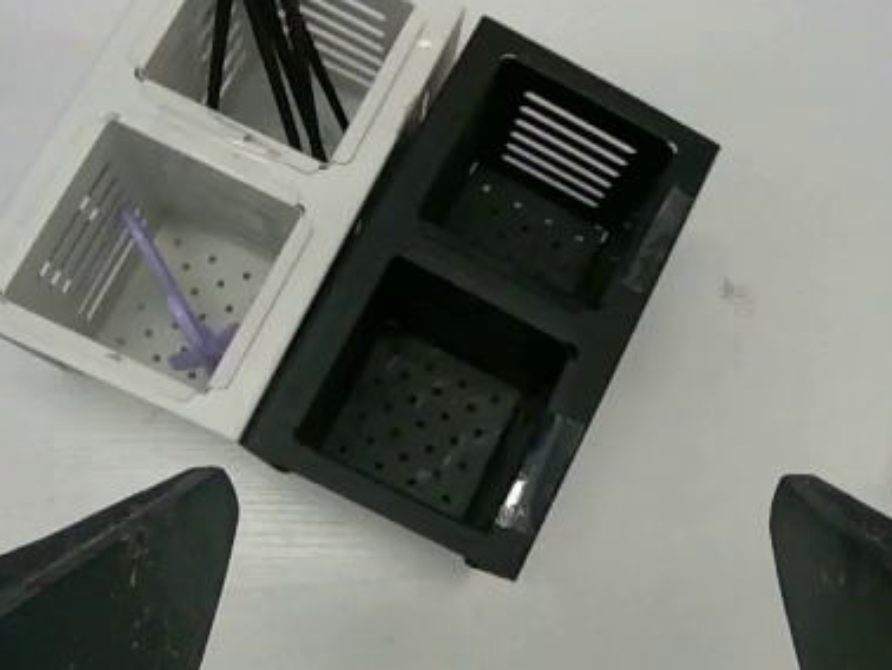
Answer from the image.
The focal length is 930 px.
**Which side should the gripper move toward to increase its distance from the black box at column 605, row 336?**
left

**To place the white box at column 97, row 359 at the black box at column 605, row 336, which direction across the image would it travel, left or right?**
right

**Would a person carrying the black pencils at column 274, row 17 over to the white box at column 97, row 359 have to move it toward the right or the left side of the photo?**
left

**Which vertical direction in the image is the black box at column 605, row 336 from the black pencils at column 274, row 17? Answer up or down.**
down

